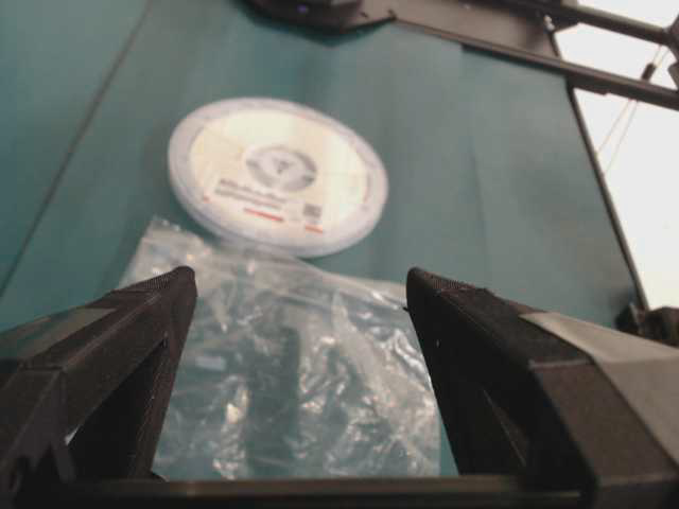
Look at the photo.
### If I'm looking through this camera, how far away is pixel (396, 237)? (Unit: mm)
roughly 543 millimeters

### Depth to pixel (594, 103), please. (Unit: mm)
roughly 768 millimeters

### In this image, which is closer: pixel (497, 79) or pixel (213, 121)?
pixel (213, 121)

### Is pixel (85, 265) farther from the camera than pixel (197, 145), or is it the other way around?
pixel (197, 145)

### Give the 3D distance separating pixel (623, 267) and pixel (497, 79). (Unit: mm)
roughly 278 millimeters

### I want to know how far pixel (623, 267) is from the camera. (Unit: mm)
roughly 583 millimeters

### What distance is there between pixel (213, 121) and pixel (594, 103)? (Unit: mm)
roughly 449 millimeters

